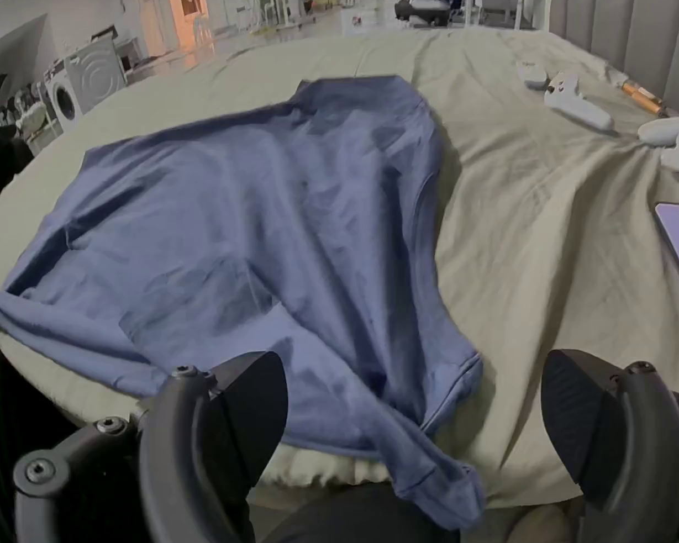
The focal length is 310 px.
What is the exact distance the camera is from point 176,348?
21.7cm

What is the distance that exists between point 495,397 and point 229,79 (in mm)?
825

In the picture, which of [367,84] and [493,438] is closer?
[493,438]

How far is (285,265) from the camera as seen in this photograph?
9.46 inches

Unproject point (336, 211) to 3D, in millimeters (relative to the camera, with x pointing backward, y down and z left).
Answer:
(-267, -51, 3)

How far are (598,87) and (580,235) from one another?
0.442 meters

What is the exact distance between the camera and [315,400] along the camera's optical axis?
17.5 cm

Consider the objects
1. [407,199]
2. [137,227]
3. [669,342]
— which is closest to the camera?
[669,342]

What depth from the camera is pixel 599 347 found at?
0.149 metres

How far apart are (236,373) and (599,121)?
1.513 feet

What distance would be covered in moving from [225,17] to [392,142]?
7607 millimetres

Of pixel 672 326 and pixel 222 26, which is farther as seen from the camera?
pixel 222 26

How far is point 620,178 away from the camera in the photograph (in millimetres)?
223

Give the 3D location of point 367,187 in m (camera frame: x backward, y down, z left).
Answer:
(-0.268, -0.073, -0.023)

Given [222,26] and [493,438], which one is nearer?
[493,438]

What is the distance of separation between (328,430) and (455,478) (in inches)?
2.82

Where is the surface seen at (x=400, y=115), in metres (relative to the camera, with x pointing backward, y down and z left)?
(-0.352, -0.194, -0.070)

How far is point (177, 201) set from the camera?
334 millimetres

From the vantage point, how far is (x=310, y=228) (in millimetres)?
261

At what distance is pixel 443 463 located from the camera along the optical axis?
0.425 feet

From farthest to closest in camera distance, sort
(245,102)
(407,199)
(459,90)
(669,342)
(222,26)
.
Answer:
(222,26) > (245,102) > (459,90) > (407,199) > (669,342)

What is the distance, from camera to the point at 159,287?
0.254 metres

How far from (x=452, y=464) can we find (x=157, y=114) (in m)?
0.803
